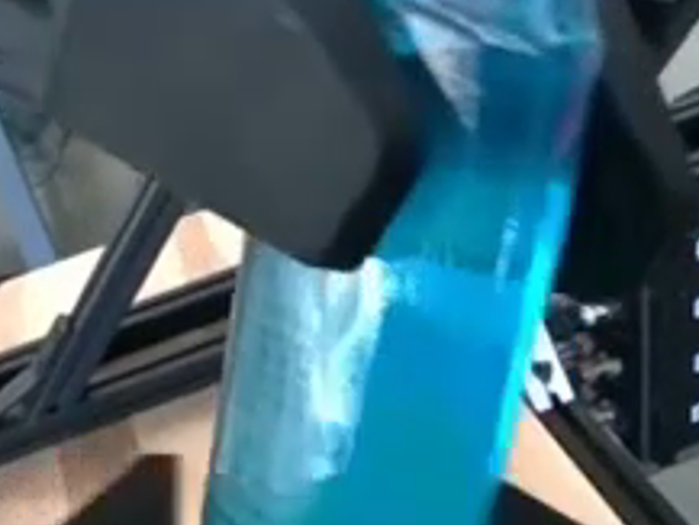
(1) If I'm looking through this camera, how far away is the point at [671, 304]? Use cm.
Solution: ~62.9 cm
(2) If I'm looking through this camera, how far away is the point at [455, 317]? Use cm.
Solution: ~7.4 cm
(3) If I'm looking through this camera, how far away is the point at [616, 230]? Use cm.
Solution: ~8.3 cm
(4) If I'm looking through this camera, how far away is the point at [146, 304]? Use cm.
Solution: ~59.6 cm
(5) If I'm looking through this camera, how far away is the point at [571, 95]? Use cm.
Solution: ~7.5 cm
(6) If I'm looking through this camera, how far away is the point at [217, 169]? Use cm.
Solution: ~7.6 cm
